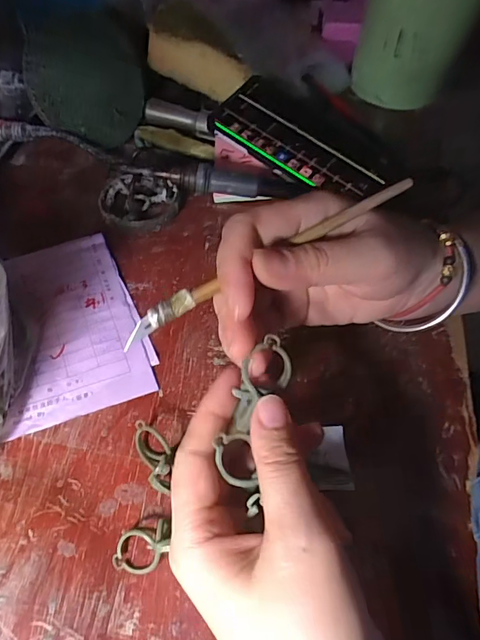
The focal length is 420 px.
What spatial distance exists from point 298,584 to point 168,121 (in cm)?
42.2

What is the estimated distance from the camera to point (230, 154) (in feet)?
1.291

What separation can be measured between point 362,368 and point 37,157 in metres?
0.355

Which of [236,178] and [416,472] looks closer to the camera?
[416,472]

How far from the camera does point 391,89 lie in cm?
49.0

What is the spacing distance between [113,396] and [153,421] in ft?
0.105

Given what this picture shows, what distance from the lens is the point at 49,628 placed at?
0.195 meters

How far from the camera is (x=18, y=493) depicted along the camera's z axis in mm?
230

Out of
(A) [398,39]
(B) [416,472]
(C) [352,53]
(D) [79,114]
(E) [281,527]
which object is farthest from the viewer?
(C) [352,53]

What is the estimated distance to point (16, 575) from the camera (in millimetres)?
206

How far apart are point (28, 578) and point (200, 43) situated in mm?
470

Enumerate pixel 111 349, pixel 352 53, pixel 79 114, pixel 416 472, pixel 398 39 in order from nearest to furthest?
pixel 416 472
pixel 111 349
pixel 79 114
pixel 398 39
pixel 352 53

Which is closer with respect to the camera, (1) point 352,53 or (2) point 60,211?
(2) point 60,211

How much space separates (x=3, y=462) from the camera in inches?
9.44

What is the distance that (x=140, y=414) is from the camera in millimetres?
265

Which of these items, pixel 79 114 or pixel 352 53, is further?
pixel 352 53

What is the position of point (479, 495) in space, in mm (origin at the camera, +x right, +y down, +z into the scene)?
(126, 93, 228)

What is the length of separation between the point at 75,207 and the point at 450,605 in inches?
16.08

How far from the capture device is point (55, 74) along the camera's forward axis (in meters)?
0.376

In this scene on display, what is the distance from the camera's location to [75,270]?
1.076ft

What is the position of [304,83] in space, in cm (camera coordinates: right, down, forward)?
(6.3, -23.6, 45.1)

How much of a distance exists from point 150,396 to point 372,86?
1.388ft

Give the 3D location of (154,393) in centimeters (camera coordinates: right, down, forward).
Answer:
(-5.7, 4.9, 27.3)
